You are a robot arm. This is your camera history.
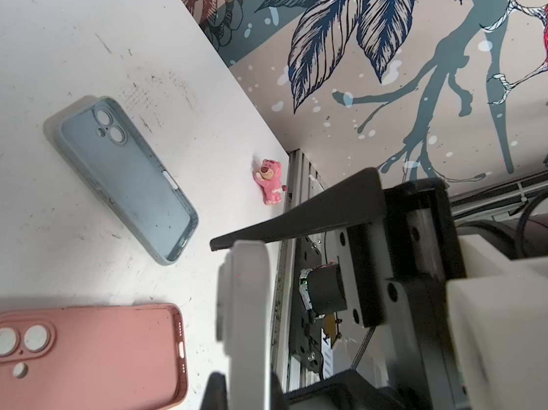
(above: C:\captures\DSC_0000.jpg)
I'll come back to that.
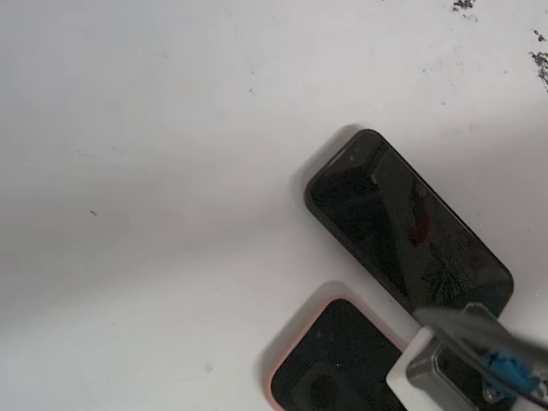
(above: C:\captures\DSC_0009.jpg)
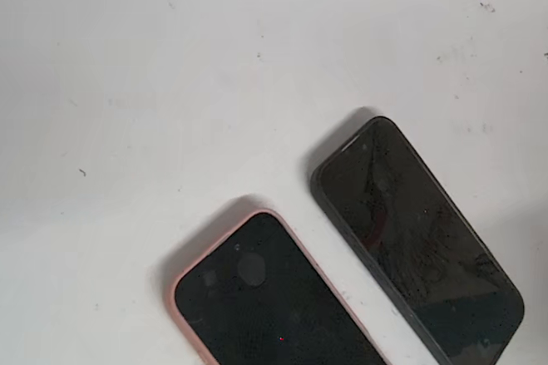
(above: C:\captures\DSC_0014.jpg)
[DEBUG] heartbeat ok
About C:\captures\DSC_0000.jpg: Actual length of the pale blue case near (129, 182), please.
154 millimeters
